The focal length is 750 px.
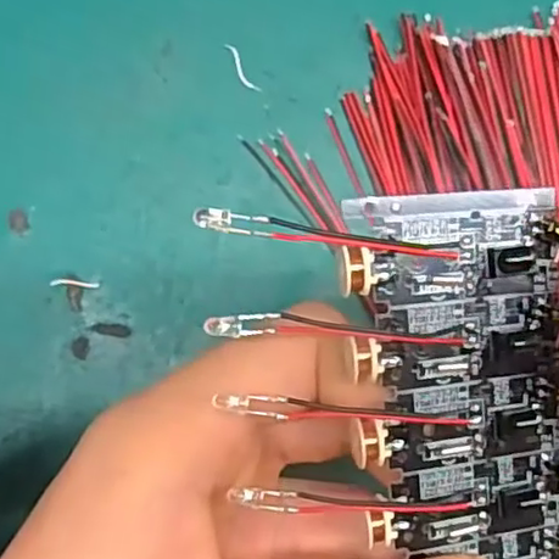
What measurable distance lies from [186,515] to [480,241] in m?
0.071

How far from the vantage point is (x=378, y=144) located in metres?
0.257

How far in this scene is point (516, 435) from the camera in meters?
0.140

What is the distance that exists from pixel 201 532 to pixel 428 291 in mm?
58

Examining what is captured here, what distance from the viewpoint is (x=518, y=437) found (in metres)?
0.140

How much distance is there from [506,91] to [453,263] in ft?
0.424

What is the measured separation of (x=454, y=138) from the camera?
0.812 feet

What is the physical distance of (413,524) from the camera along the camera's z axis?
0.451 ft

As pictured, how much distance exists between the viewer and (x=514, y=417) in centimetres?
14.0

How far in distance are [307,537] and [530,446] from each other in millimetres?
52

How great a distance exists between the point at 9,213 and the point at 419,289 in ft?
0.538

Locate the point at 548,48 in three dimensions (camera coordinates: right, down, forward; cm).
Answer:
(8.9, -7.5, 24.6)

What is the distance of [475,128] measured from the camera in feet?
0.806

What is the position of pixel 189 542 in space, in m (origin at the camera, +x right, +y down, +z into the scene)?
(-0.014, 0.042, 0.121)

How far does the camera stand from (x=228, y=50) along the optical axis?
0.264 meters

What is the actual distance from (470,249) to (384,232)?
0.67 inches

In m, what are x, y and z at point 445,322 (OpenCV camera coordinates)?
(0.031, 0.008, 0.138)

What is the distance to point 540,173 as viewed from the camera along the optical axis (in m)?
0.241
